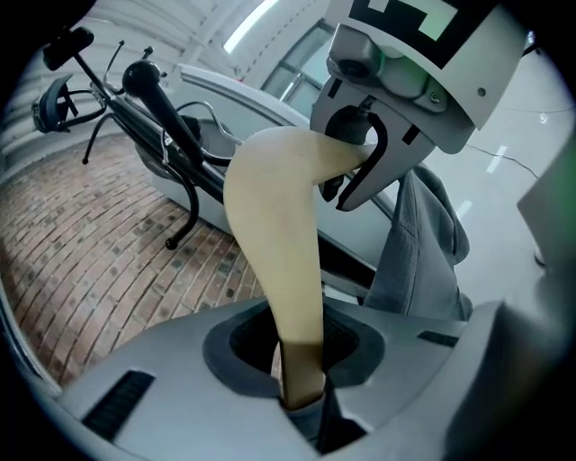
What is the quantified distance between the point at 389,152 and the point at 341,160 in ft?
0.111

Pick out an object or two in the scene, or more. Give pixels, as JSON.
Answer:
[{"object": "hanger", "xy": [274, 260]}, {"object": "garment", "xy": [424, 243]}]

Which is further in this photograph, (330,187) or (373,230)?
(373,230)

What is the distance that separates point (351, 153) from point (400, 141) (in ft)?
0.118

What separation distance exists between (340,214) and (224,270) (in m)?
0.526

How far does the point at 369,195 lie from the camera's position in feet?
0.326

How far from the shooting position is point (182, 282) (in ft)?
1.293

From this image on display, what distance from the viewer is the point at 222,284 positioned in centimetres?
48.6

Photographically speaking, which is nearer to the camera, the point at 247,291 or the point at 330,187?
the point at 330,187

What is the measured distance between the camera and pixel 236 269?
1.850 feet

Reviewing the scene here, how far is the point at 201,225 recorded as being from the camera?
2.006 feet

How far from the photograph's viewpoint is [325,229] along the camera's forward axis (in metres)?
0.536

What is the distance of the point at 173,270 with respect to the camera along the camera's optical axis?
15.61 inches

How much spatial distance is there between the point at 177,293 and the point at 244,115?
0.621 m

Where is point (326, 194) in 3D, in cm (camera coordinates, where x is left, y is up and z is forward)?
(-4.1, 3.9, 14.7)

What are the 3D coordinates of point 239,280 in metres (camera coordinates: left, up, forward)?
(0.211, -0.221, 0.539)

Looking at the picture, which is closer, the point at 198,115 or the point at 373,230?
the point at 198,115

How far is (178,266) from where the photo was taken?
0.418m
